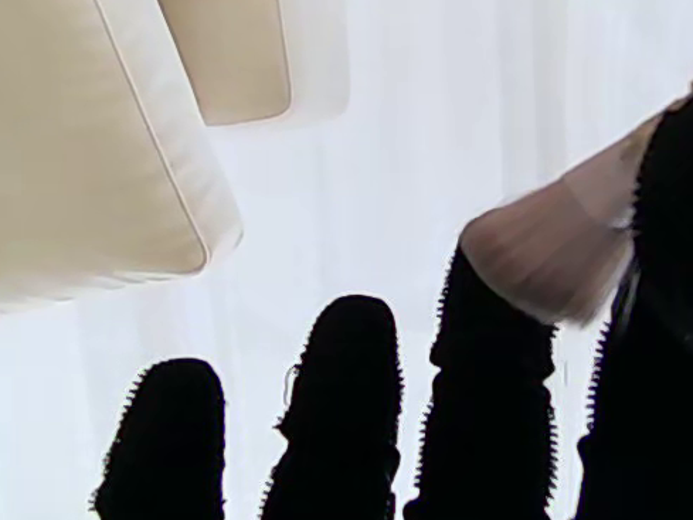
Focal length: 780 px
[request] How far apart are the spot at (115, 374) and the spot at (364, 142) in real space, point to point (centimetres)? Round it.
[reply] It's about 23 cm.
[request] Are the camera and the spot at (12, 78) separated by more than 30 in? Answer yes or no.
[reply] No.
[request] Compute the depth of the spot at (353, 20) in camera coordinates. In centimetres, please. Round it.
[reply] About 56 cm from the camera.
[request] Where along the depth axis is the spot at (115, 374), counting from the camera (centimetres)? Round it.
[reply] Looks like 52 cm.
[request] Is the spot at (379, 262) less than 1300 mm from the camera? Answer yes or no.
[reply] Yes.
